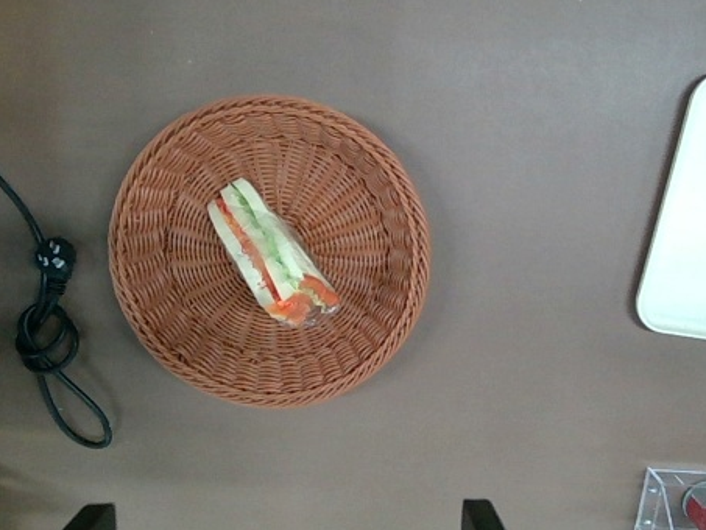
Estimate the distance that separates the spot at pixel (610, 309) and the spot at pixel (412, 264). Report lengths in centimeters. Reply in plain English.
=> The vector from the spot at pixel (610, 309) to the spot at pixel (412, 264) has a length of 22.6 cm.
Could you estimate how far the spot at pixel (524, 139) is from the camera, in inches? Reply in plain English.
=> Along the camera's viewing axis, the spot at pixel (524, 139) is 23.2 in out.
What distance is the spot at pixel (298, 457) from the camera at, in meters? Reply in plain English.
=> From the viewpoint of this photo, the spot at pixel (298, 457) is 0.662 m away.
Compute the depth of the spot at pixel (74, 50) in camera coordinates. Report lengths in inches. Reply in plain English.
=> The estimated depth of the spot at pixel (74, 50) from the camera is 22.9 in.
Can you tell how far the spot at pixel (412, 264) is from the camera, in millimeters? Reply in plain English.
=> The z-distance from the camera to the spot at pixel (412, 264) is 566 mm.
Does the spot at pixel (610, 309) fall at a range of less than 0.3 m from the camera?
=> No
